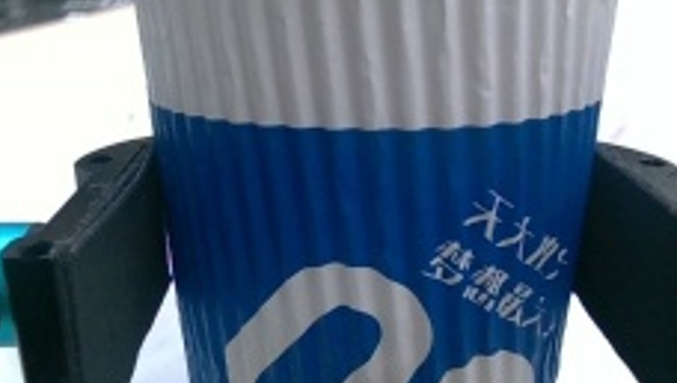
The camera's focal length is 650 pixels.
- distance camera to the spot at (292, 366): 0.078 meters.
- viewer distance to the spot at (342, 167): 0.069 meters.
- the spot at (432, 170) to the spot at (292, 366) dist: 0.029 meters.
- the spot at (556, 331) to the spot at (342, 167) dist: 0.040 meters.
